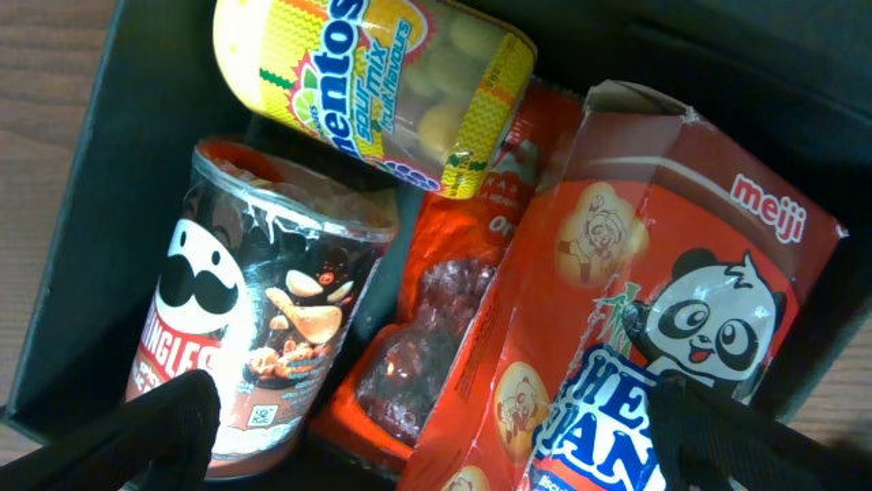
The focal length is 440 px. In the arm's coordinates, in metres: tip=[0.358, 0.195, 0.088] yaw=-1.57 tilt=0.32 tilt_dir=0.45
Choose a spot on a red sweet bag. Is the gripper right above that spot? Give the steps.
Red sweet bag: pixel (438, 307)
Going straight down, the gripper lands at: (457, 321)
Gap right in the image ≈ -0.007 m
Gap up in the image ≈ 0.003 m
Image right, in the arm's axes = (cos(yaw), sin(yaw)) = (cos(-1.57), sin(-1.57)) = (0.001, -1.000)
Image up, in the arm's axes = (-sin(yaw), cos(yaw)) = (1.000, 0.001)
Move = gap right · image right + gap up · image up = -0.007 · (0.001, -1.000) + 0.003 · (1.000, 0.001) = (0.003, 0.007) m
Target = tip + move = (0.358, 0.195) + (0.003, 0.007) = (0.361, 0.202) m
Length of the move = √(0.003² + 0.007²) = 0.008 m
Lined up (within 0.02 m)? 0.008 < 0.02, so yes
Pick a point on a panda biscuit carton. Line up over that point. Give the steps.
Panda biscuit carton: pixel (673, 246)
Going straight down, the gripper lands at: (457, 321)
Gap right in the image ≈ 0.052 m
Gap up in the image ≈ 0.033 m
Image right, in the arm's axes = (cos(yaw), sin(yaw)) = (cos(-1.57), sin(-1.57)) = (0.001, -1.000)
Image up, in the arm's axes = (-sin(yaw), cos(yaw)) = (1.000, 0.001)
Move = gap right · image right + gap up · image up = 0.052 · (0.001, -1.000) + 0.033 · (1.000, 0.001) = (0.033, -0.052) m
Target = tip + move = (0.358, 0.195) + (0.033, -0.052) = (0.391, 0.143) m
Length of the move = √(0.033² + (-0.052)²) = 0.062 m
Lined up already (within 0.02 m)? 0.062 ≥ 0.02, so no
